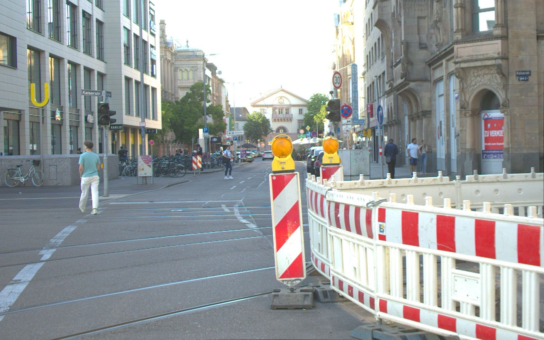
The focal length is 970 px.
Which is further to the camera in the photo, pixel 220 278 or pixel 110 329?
pixel 220 278

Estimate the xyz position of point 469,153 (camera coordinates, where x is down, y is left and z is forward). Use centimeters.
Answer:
(-47, -742, 3606)

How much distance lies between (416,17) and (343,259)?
38024mm

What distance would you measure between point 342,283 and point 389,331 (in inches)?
81.6

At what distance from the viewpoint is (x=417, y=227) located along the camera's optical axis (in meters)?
7.09

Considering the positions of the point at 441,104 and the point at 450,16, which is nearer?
the point at 450,16

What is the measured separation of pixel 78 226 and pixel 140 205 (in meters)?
6.82

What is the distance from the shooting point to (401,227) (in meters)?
7.28

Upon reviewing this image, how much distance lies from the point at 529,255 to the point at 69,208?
19.6m

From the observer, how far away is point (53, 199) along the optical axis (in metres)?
28.4

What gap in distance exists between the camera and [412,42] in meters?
45.9

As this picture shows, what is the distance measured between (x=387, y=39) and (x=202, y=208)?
184 feet

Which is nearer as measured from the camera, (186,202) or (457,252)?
(457,252)

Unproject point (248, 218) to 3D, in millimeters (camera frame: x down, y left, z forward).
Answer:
(1040, 433, 19761)

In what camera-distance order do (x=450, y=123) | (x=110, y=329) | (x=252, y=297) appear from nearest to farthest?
(x=110, y=329)
(x=252, y=297)
(x=450, y=123)

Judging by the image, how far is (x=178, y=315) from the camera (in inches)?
341

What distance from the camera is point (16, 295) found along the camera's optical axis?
1004 cm

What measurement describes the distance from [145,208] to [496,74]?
16.7 m

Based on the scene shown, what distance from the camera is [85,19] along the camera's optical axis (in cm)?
7345

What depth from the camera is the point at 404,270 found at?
288 inches

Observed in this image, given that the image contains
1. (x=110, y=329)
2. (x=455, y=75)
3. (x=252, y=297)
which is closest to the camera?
(x=110, y=329)

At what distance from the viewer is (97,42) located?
78291 mm

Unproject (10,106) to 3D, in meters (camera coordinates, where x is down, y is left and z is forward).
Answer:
(-3.30, 14.43, 54.04)
